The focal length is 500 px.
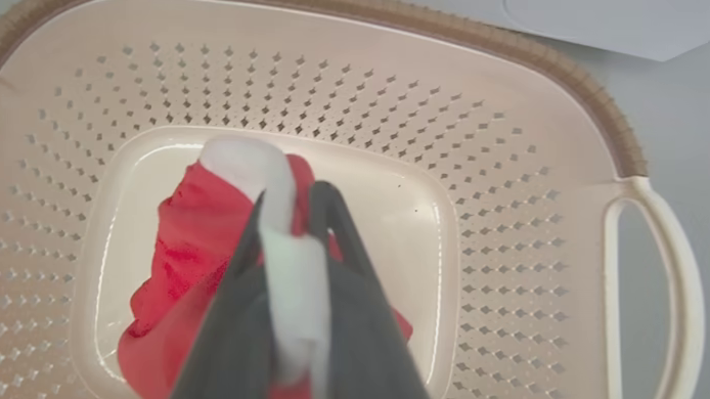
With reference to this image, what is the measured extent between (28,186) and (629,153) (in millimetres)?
283

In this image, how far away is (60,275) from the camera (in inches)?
10.90

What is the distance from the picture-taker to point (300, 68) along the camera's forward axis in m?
0.266

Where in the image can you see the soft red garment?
(182,253)

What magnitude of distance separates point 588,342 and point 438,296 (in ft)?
0.407

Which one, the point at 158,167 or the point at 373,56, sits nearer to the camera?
the point at 373,56

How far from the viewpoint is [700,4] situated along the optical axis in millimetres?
331

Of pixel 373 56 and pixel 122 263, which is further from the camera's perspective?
pixel 122 263

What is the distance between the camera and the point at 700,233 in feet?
1.407

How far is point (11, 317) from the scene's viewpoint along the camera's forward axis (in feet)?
0.742

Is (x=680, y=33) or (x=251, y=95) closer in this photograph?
(x=251, y=95)

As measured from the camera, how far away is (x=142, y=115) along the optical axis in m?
0.300

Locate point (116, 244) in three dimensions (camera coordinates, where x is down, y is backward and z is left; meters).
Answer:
(0.030, -0.321, 0.156)

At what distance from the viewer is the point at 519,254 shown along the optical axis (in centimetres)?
30.9

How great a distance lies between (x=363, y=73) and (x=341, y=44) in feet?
0.085

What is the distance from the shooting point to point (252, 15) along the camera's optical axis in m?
0.225

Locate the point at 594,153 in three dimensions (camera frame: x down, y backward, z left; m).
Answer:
(-0.023, -0.256, -0.117)

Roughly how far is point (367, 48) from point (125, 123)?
6.16 inches
